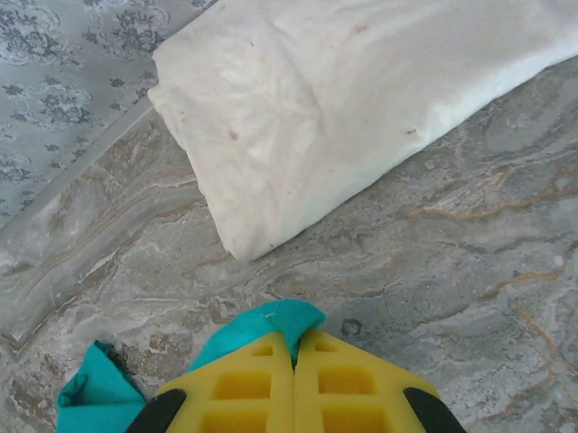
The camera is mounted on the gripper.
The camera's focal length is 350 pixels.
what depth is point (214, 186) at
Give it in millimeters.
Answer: 278
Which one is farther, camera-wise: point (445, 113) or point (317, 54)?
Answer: point (317, 54)
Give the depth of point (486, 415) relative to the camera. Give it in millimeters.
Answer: 193
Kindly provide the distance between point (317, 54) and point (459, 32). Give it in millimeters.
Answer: 92
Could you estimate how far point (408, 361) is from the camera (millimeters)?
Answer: 215
